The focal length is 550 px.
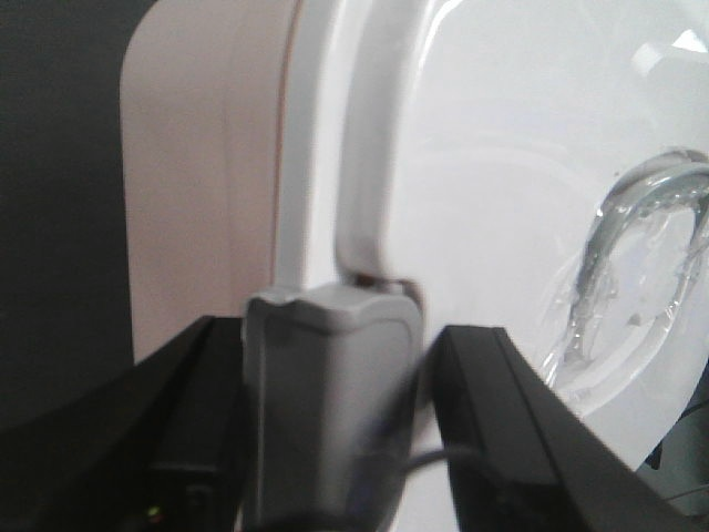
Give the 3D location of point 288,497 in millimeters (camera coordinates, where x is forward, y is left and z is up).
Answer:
(102, 10, -47)

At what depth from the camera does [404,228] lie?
10.0cm

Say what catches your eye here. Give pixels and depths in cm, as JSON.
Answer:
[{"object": "bin", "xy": [465, 166], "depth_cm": 10.7}, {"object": "recessed handle", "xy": [620, 267], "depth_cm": 16.7}, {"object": "grey latch", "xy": [334, 388], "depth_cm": 9.1}]

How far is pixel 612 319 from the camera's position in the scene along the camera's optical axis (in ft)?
0.59

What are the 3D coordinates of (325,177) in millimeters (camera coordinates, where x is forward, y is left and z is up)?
(96, 3, 11)

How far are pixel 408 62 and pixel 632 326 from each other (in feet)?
0.51

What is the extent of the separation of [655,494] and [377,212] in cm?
5.7

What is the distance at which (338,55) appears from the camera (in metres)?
0.09

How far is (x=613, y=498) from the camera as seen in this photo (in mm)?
63

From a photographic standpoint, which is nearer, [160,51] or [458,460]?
[458,460]

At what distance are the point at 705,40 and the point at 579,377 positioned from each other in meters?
0.11

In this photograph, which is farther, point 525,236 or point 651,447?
point 651,447

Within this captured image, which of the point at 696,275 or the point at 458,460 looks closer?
the point at 458,460

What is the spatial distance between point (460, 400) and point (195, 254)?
2.75 inches

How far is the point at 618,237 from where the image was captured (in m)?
0.15

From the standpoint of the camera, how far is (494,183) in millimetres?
115

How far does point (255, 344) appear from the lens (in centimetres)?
9.5

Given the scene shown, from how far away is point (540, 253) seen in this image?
0.449 feet
